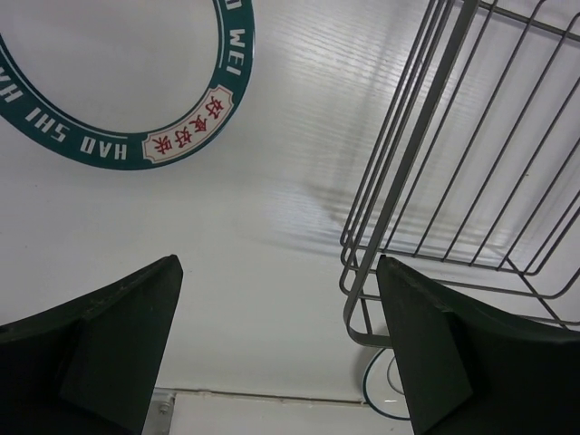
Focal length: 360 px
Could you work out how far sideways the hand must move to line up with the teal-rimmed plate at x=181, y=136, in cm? 7.3 centimeters to the left
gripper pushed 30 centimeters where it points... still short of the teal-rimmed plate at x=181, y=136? nope
